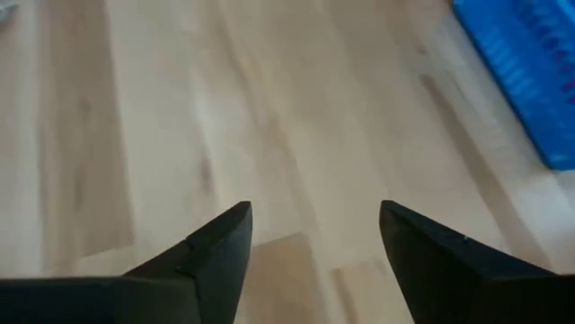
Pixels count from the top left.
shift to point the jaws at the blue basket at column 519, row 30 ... Right 10.8 cm and up 6.7 cm.
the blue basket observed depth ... 15.1 cm.
